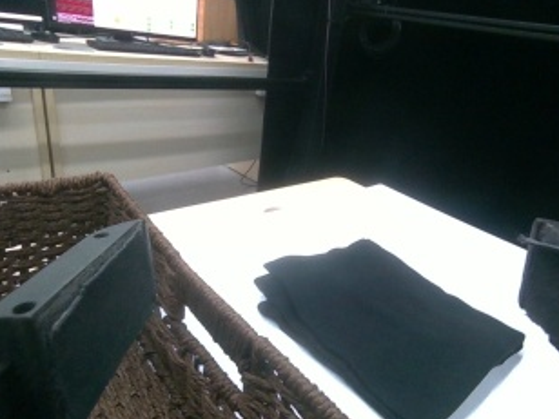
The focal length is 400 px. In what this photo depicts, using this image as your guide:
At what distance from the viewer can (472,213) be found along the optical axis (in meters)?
0.947

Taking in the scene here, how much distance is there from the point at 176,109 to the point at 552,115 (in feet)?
4.269

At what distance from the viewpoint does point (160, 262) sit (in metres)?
0.286

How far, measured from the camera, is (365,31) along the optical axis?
1161 mm

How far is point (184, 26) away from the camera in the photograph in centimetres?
179.6

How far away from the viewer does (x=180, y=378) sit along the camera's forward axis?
28.5 centimetres

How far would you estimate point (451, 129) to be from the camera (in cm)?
97.5

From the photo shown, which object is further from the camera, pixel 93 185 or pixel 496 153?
pixel 496 153

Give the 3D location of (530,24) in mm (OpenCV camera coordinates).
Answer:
(506, -373, 766)

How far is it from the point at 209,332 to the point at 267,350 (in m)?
0.051

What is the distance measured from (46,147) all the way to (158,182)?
0.831 metres

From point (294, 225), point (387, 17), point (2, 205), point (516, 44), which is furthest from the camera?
point (387, 17)

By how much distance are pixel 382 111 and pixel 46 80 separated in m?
0.890

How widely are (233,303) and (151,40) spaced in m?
1.592

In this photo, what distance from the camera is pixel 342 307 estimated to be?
0.399 metres

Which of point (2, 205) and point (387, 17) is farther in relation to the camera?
point (387, 17)

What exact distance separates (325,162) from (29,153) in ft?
3.314

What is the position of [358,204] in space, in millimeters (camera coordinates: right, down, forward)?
(136, -9, 671)

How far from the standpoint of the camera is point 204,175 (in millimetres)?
2359

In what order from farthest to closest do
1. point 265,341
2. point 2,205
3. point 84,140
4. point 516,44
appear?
point 84,140 → point 516,44 → point 2,205 → point 265,341

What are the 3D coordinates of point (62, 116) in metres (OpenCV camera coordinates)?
(-0.741, -0.317, 1.375)

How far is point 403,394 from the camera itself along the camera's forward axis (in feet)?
1.038

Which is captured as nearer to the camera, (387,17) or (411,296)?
(411,296)
